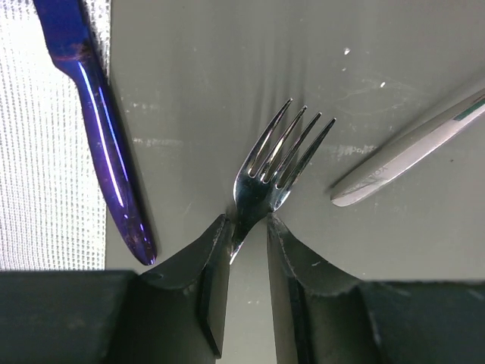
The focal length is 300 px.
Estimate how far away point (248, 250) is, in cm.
15.8
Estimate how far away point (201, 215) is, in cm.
15.1
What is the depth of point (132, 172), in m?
0.143
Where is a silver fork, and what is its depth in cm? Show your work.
Location: (260, 191)
Edge pixels: (242, 165), (288, 194)
Apparent size = √((288 - 242)² + (194 - 165)²) = 54 px
Real size ≈ 2.6 cm
Distance = focal length · real size / apparent size = 300 · 2.6 / 54 = 14.4 cm
